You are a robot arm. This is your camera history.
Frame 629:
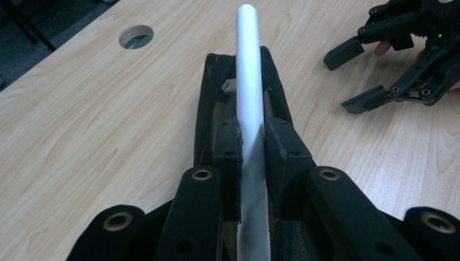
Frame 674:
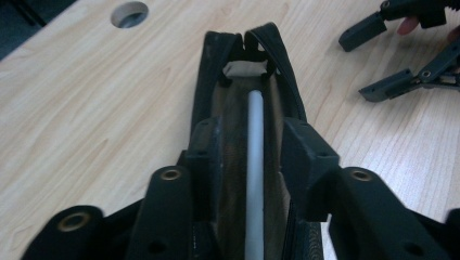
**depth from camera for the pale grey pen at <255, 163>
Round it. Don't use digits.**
Eight inches.

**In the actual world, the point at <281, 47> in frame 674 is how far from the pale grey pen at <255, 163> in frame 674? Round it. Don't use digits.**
Four inches.

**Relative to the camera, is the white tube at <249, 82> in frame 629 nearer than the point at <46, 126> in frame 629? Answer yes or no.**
Yes.

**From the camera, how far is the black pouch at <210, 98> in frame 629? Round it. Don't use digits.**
Seven inches.

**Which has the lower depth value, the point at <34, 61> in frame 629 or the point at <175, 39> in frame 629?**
The point at <175, 39> in frame 629.

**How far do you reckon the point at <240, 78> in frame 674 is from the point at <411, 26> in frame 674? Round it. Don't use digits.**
Seven inches.

